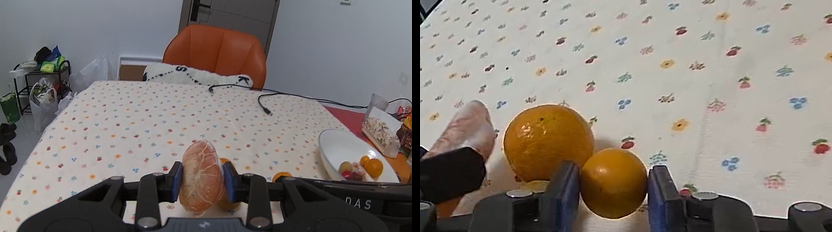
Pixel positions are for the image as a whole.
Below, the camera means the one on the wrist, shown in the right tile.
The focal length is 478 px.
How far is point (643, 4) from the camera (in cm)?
32.0
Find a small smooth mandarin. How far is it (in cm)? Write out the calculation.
Position in the image: (615, 182)
Opposite edges: (611, 218), (615, 148)
Size in the image = √((615 − 611)² + (218 − 148)²) = 70 px
True size ≈ 2.1 cm
Distance = focal length × true size ÷ size in the image = 478 × 2.1 ÷ 70 = 14.3 cm
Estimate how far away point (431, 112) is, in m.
0.311
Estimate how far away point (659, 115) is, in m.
0.226
